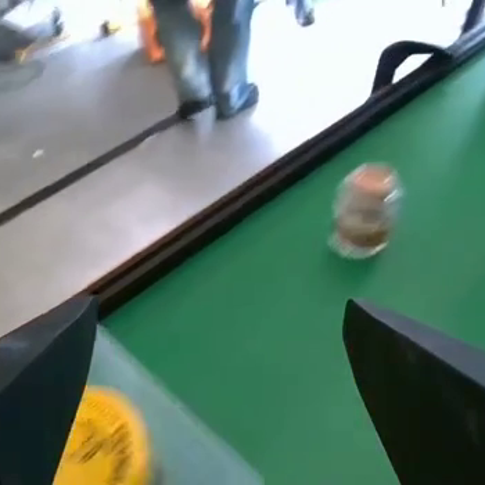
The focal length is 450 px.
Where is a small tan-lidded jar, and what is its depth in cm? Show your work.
Pixel: (367, 196)
Edge pixels: (352, 257), (377, 163)
Span in pixels = sqrt((377 - 352)^2 + (257 - 163)^2) = 97 px
Real span ≈ 7.0 cm
Distance from the camera = focal length * real span / span in pixels = 450 * 7.0 / 97 = 32.5 cm
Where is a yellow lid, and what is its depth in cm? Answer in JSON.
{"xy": [107, 456], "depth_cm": 14.6}
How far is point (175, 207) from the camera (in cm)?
159.0
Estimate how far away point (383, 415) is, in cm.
8.9
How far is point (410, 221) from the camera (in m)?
0.355
